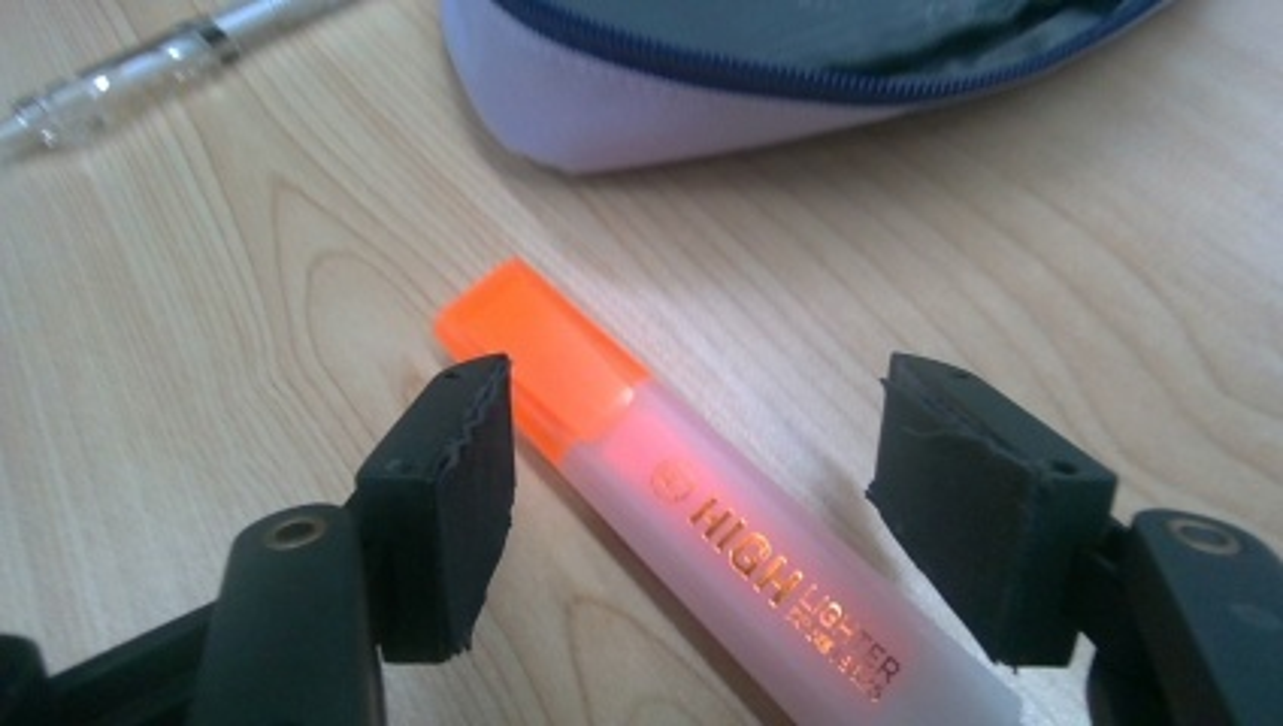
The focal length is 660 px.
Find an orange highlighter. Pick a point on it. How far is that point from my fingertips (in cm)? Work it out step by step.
Where the fingertips would meet: pixel (692, 400), depth: about 11.2 cm
Orange highlighter: pixel (848, 657), depth: about 9.4 cm
Forward = object depth - fingertip depth = 9.4 - 11.2 = -1.8 cm
Right of the fingertips: about 2.1 cm
Down from the fingertips: about 3.6 cm
Distance = sqrt(forward^2 + right^2 + down^2) = sqrt((-1.8)^2 + 2.1^2 + 3.6^2) = 4.5 cm
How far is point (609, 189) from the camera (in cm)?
15.6
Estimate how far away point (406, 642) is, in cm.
6.8
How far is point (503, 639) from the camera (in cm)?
11.1
